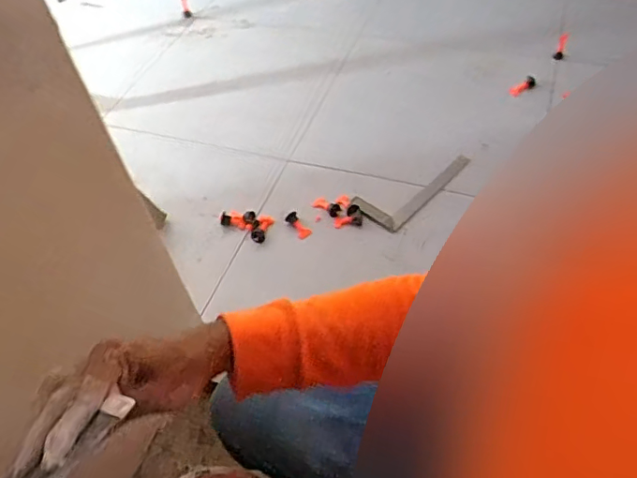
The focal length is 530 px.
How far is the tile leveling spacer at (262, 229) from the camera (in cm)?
124.2
